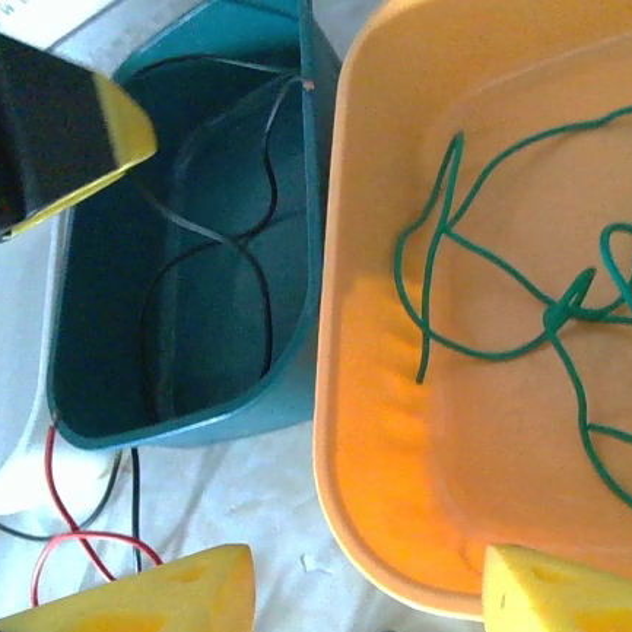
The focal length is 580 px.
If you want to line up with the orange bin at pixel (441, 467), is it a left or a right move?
right

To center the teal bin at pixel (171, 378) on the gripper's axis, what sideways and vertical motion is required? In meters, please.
0.111 meters left, then 0.082 meters down

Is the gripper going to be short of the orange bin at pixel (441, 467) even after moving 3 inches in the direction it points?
yes

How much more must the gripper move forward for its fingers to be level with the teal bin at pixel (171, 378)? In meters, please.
about 0.223 meters

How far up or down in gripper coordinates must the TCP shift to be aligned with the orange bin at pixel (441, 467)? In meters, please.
0.068 meters down

